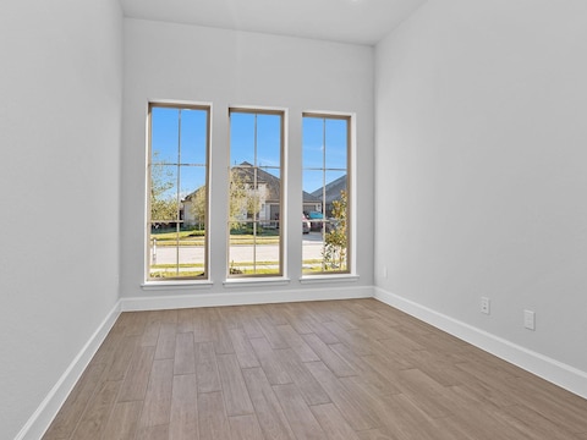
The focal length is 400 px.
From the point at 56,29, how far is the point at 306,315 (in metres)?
2.96

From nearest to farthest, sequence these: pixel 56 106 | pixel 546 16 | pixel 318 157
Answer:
pixel 56 106 → pixel 546 16 → pixel 318 157

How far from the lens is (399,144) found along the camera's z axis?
4148 mm

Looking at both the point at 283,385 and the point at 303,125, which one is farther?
the point at 303,125

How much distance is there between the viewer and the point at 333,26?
4.17 meters

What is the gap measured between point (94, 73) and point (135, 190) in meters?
1.43

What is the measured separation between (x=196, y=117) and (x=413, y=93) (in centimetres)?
228

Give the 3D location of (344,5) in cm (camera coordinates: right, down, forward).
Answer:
(48, -204, 377)

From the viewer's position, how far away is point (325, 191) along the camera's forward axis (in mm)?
4671

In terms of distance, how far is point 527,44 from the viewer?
8.65ft

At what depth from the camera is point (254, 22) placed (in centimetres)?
408

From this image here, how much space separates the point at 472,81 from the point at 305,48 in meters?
2.03

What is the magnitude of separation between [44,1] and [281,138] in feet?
9.50

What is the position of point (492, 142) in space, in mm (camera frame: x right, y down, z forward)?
(1467, -573, 2932)

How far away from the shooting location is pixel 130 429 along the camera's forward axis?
1.87 metres

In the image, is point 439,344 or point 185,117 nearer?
point 439,344

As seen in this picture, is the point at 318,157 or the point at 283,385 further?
the point at 318,157

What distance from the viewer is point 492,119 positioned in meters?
2.93

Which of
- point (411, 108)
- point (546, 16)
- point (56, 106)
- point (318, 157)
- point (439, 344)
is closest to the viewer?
point (56, 106)

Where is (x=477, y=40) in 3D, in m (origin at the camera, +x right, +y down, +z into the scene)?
(1.43, -1.39, 3.08)

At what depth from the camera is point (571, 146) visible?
2.33 metres

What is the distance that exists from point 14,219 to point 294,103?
3354 millimetres

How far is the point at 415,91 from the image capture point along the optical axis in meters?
3.87
